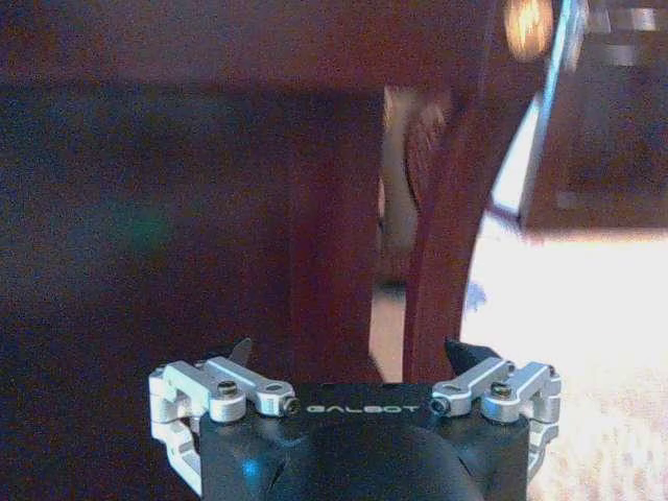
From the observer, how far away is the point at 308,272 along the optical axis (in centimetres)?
78.5
